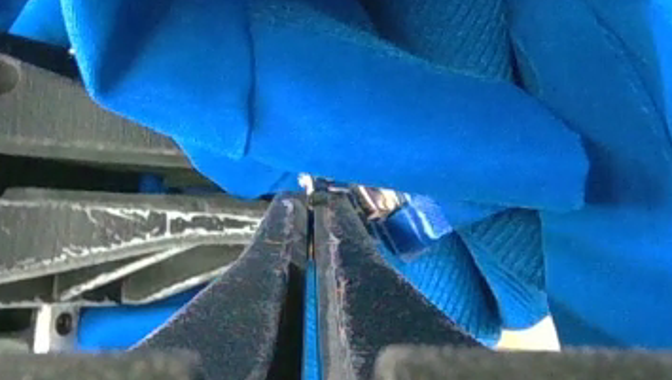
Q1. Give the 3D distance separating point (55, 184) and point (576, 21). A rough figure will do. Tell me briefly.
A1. About 10 centimetres.

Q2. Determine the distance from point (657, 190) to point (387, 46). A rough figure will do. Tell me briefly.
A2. About 5 centimetres.

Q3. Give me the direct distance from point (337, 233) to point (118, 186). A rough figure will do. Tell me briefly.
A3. Estimated: 7 centimetres.

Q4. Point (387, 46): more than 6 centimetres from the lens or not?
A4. yep

